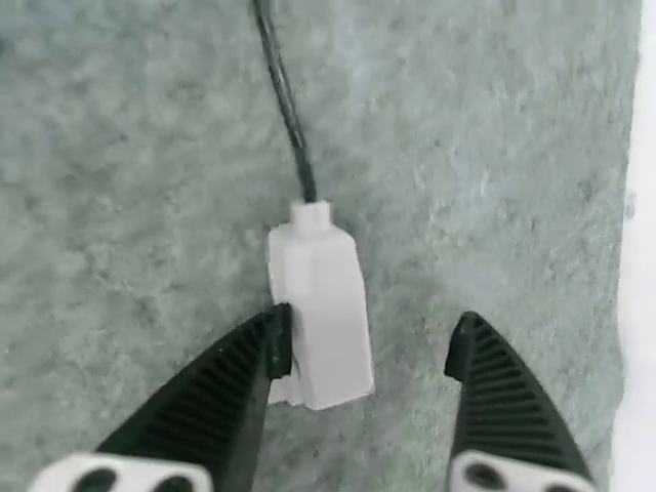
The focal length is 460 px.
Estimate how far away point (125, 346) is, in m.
0.126
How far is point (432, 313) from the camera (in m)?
0.188
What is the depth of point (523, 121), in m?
0.191
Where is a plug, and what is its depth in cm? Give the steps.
Location: (315, 274)
Endpoints: (319, 201), (321, 409)
Size in the image = √((321 - 319)² + (409 - 201)²) = 208 px
Physical size ≈ 5.8 cm
Depth = focal length · physical size / size in the image = 460 · 5.8 / 208 = 12.8 cm
